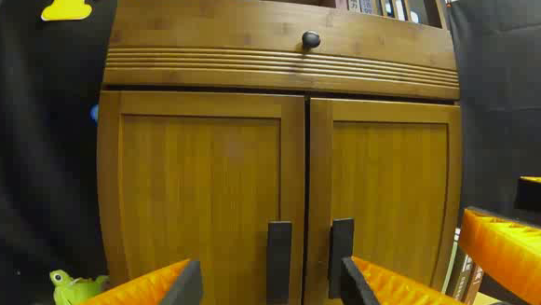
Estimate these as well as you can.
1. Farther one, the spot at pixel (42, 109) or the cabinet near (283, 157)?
It would be the spot at pixel (42, 109).
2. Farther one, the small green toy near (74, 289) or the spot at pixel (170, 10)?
It would be the small green toy near (74, 289).
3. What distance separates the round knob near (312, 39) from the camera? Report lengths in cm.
About 38.6 cm.
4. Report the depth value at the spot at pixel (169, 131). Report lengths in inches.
14.6 in, roughly.
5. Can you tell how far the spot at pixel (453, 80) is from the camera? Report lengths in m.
The depth is 0.436 m.
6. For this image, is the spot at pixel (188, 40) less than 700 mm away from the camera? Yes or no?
yes
